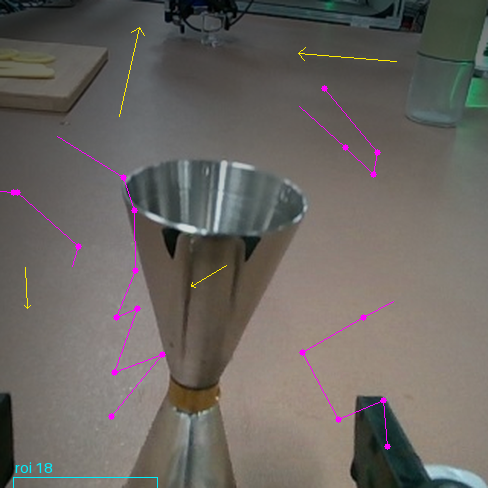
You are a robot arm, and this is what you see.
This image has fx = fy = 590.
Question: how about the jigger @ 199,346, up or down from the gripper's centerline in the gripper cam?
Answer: Up.

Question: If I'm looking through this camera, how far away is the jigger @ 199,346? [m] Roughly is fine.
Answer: About 0.15 m.

